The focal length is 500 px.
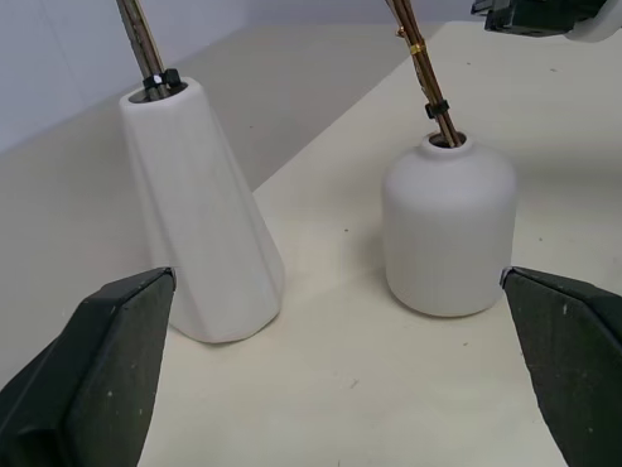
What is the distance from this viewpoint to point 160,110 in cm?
22.5

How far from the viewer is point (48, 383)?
0.201 feet

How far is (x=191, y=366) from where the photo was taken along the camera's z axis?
28.3cm

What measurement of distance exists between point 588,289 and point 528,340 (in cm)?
1.7

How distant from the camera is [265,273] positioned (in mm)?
284

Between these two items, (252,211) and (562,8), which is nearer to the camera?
(562,8)

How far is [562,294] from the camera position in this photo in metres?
0.083

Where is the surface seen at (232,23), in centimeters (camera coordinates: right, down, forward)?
(-14.5, -38.9, 92.5)

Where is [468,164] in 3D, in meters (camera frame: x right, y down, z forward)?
(0.076, -0.033, 0.244)

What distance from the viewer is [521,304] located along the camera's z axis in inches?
3.79

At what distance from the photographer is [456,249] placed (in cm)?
25.2

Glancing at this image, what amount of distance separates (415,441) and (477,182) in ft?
0.409

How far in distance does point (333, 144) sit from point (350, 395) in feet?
0.945

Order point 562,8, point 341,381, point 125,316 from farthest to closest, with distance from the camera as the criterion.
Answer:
point 341,381, point 562,8, point 125,316

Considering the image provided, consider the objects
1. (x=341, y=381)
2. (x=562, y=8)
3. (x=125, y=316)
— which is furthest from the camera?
(x=341, y=381)

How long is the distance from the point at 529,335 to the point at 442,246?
0.525 ft

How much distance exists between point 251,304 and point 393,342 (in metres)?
0.082

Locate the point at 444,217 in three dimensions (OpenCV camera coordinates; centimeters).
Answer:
(6.5, -0.7, 24.4)

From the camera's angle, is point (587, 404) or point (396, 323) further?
point (396, 323)

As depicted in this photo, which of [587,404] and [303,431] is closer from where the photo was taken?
[587,404]

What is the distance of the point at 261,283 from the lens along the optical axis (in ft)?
0.928

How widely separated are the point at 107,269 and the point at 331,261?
0.169 metres

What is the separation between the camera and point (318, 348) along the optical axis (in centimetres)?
28.1
